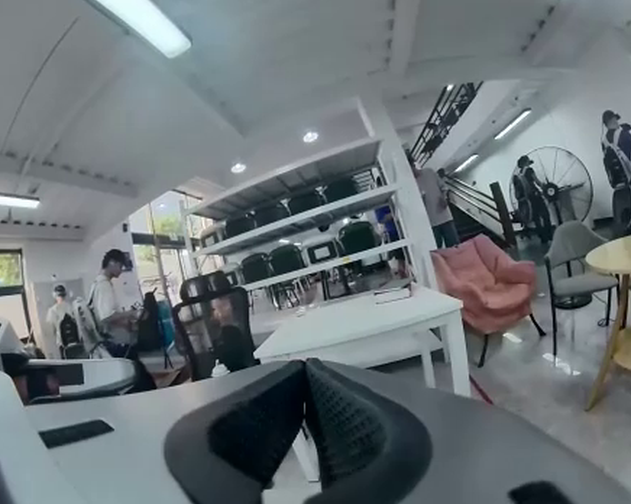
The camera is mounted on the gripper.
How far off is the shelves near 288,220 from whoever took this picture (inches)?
About 72.3 in.
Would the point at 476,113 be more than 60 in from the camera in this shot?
Yep
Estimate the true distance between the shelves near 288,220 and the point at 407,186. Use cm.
The distance is about 102.2 cm.
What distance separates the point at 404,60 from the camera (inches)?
Roughly 76.0 in.
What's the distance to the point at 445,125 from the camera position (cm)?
Approximately 524.0 cm.
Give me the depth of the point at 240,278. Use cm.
About 210.6 cm from the camera.
